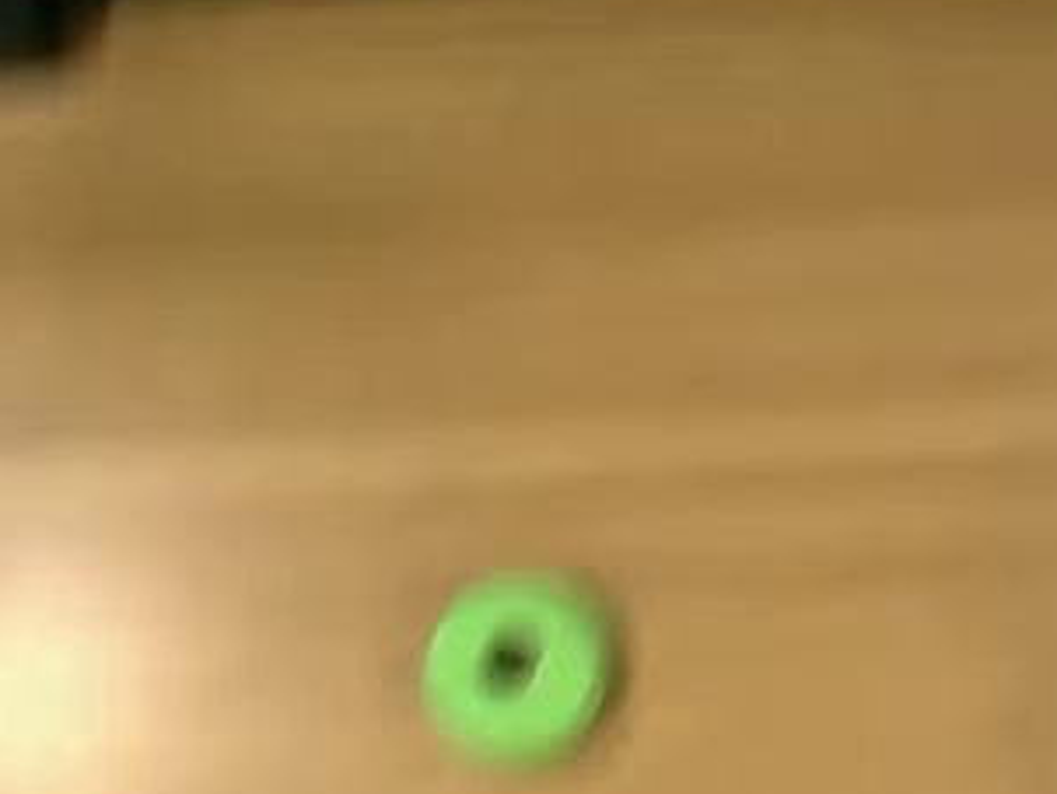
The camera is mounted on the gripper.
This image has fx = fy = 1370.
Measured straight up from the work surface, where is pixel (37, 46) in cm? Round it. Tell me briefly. Its height is 2 centimetres.
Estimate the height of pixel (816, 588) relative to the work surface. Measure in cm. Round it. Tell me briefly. Its height is 0 centimetres.
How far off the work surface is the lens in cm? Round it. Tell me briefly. It's 39 centimetres up.
